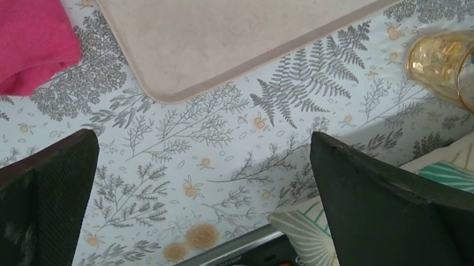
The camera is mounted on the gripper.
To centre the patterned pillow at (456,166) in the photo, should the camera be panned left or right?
right
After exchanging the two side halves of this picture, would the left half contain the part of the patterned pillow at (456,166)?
yes
